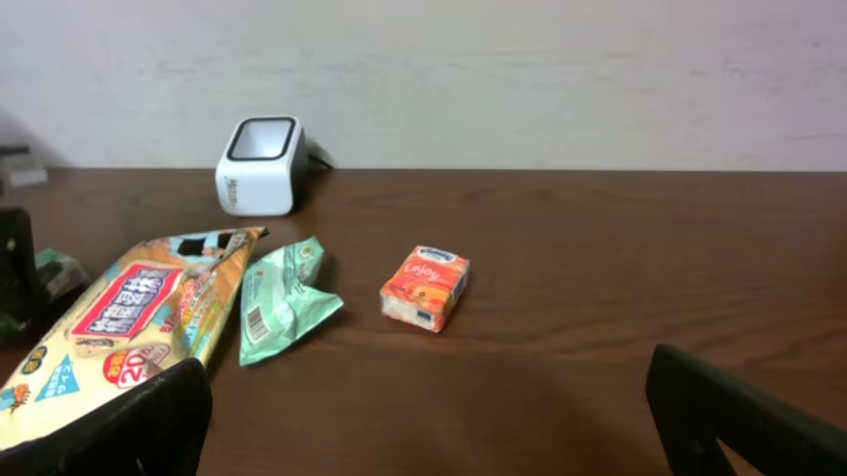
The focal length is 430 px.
<question>Seen from the wrist camera, is moving the barcode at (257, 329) toward the orange carton at (421, 291) a move to the right or to the left?</question>
<answer>right</answer>
<question>With a forward move of 40 centimeters, do the fingertips end up beyond where they'd be level with the orange carton at (421, 291)? Yes or no?</question>
<answer>yes</answer>
<question>if the gripper stays where it is, does the small green tissue pack have to go left to line up with it? Yes or no?</question>
<answer>no</answer>
